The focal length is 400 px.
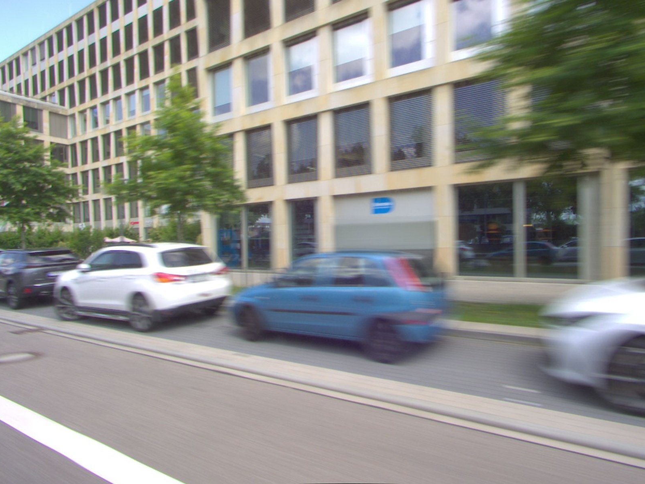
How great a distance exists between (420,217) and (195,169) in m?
8.65

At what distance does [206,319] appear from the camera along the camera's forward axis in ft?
27.6

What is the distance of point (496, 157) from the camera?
323 inches

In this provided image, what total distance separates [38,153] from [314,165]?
14.9 metres

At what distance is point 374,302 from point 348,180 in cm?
1279

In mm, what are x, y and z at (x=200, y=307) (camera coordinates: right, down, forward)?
(-2365, 1243, 7876)

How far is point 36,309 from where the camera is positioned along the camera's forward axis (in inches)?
420

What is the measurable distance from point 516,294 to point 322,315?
25.4ft

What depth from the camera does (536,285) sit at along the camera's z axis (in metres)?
12.6

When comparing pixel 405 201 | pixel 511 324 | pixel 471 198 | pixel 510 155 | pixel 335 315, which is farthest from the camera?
pixel 471 198

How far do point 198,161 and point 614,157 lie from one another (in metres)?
11.5

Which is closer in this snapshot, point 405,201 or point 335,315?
point 335,315

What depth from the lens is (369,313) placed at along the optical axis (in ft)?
16.7

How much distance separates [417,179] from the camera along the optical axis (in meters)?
15.5

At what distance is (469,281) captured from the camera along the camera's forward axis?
1429 cm

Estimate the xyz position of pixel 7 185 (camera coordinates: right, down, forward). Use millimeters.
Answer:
(-15932, -2728, 21241)

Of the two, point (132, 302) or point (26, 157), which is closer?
point (132, 302)

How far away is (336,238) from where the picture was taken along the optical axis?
18169 mm

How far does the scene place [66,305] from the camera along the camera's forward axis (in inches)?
357

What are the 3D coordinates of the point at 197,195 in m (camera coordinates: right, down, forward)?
(-4.03, -1.47, 13.21)

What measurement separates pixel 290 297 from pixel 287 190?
549 inches

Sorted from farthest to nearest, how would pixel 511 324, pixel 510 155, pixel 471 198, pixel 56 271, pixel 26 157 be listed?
pixel 471 198
pixel 26 157
pixel 56 271
pixel 510 155
pixel 511 324

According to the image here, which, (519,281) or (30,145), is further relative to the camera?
(30,145)
